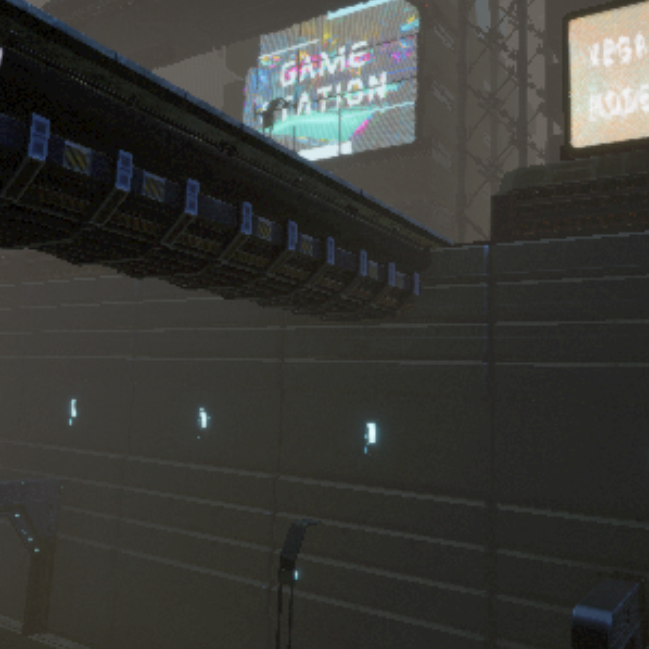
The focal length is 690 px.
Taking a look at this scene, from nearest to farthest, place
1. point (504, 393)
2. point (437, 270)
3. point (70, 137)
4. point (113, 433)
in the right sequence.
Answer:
point (70, 137)
point (504, 393)
point (437, 270)
point (113, 433)

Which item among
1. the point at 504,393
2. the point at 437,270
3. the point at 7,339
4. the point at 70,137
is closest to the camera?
the point at 70,137

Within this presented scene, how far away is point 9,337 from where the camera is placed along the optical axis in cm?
2647

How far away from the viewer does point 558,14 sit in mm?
27526

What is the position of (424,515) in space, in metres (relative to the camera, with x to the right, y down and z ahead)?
(2.30, 4.44, 16.98)

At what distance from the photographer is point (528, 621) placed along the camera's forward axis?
612 inches

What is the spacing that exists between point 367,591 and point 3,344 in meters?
17.4

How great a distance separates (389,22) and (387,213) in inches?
787

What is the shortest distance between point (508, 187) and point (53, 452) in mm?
17591

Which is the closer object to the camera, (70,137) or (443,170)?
(70,137)

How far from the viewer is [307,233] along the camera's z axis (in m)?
13.6

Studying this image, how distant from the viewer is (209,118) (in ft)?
33.1

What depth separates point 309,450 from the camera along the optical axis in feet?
62.6

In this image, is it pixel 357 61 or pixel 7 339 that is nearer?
pixel 7 339

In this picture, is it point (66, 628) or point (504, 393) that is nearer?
point (504, 393)

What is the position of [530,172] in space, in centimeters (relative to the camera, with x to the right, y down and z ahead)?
(509, -385, 1739)

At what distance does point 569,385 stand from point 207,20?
21.0 meters

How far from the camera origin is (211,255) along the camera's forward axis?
1144cm

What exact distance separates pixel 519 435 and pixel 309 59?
23.9 meters

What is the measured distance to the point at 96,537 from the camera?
2265 centimetres

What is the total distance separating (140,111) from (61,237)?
2.22 metres

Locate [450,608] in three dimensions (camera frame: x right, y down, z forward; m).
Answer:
(2.79, 6.36, 16.44)

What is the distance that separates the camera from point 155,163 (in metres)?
9.85
